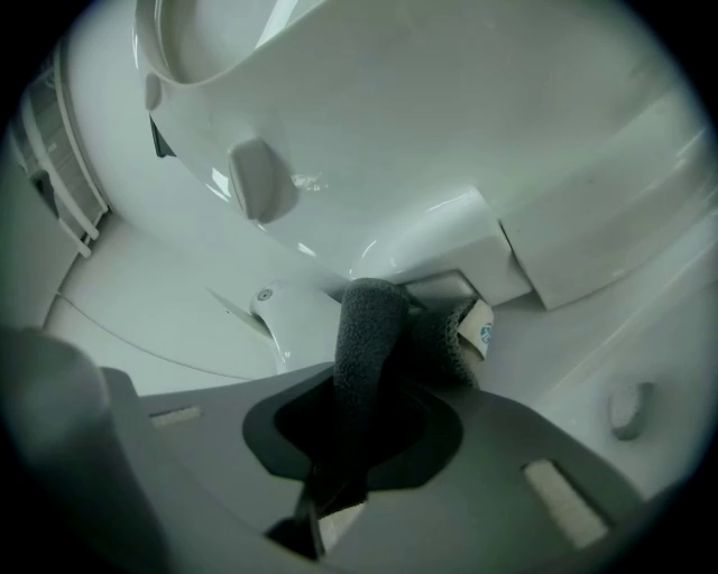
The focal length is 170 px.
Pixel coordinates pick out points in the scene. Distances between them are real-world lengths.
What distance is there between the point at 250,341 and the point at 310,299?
0.783 meters

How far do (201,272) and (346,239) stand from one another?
1087 mm

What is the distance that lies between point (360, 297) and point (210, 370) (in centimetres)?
133.2

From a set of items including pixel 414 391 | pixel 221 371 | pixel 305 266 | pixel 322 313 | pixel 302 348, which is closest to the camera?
pixel 414 391

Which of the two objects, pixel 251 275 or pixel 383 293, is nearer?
pixel 383 293

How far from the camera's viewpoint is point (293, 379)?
7.2 cm

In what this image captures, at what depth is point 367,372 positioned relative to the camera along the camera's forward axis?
7.7cm

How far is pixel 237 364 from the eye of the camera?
35.18 inches

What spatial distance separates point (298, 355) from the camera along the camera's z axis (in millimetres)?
423

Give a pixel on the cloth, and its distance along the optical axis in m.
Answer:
(367, 335), 0.079 m

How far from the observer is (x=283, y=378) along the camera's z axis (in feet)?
0.234

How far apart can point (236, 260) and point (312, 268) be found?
0.385 metres

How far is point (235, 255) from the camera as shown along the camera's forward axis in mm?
662

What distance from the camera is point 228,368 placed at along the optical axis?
863 millimetres

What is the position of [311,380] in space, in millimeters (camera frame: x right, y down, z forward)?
(-23, 48, 73)

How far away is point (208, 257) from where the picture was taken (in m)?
0.676

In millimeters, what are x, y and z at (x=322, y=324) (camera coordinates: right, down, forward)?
(-110, 127, 494)

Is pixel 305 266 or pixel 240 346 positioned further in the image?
pixel 240 346
